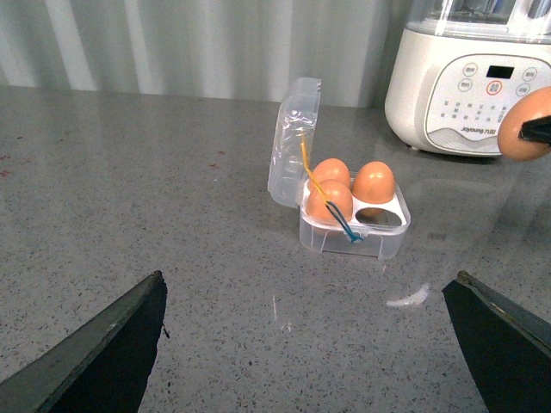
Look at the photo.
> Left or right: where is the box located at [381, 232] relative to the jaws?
For the box located at [381, 232], it's right.
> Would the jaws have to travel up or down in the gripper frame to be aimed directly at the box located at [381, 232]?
You'd move down.
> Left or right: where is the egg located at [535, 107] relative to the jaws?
For the egg located at [535, 107], it's right.
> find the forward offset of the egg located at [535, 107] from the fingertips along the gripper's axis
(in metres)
That'd be 0.182 metres.
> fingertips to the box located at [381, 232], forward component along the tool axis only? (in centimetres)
Looks like 17.6 centimetres.
